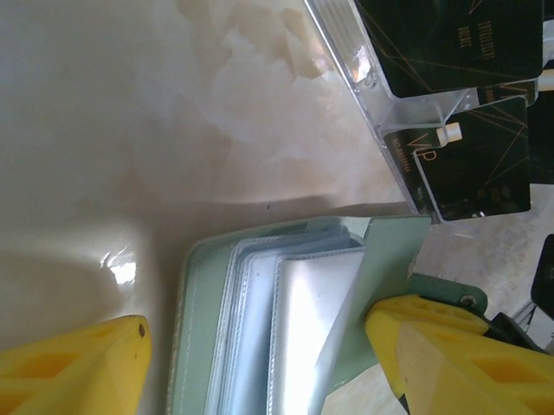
**Along the hand's own axes, what displacement gets it to the black credit card at pixel column 435, row 45?**
Right 58 mm, up 72 mm, forward 67 mm.

